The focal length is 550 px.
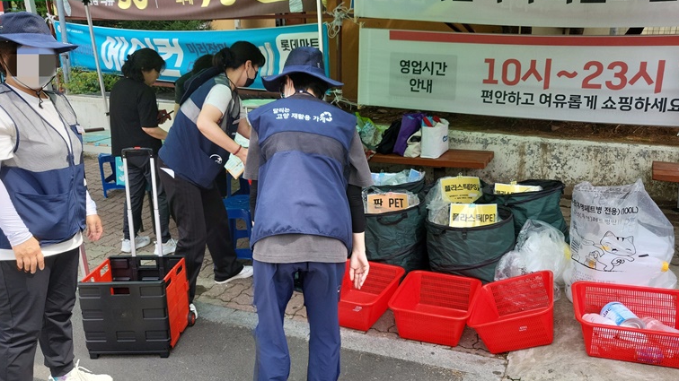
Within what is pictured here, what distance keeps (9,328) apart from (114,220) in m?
3.52

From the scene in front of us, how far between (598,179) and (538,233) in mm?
2040

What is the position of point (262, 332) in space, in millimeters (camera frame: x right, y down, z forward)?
(-362, 669, 2613)

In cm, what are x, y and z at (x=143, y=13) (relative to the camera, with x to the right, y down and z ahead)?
(-305, -275, 857)

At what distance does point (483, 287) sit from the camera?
368 cm

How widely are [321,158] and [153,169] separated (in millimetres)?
1563

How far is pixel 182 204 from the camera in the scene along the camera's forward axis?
387 cm

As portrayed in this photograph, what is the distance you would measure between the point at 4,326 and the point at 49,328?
32 cm

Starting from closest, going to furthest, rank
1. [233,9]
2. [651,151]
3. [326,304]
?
[326,304] < [651,151] < [233,9]

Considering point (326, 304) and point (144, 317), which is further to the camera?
point (144, 317)

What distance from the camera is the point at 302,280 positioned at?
8.81 feet

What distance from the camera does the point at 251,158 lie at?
2.70 metres

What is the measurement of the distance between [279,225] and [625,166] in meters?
4.49

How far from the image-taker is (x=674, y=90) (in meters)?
5.10

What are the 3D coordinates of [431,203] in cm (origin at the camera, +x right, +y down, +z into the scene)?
(75, 10, 451)

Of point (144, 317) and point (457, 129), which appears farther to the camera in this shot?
point (457, 129)

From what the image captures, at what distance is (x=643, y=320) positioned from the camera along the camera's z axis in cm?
345

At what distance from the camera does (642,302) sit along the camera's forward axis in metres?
3.57

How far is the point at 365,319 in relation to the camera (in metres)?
3.73

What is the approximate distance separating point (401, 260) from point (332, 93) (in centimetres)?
312

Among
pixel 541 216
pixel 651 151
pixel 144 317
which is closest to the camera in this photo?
pixel 144 317

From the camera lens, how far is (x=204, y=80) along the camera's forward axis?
148 inches

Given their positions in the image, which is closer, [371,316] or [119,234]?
[371,316]
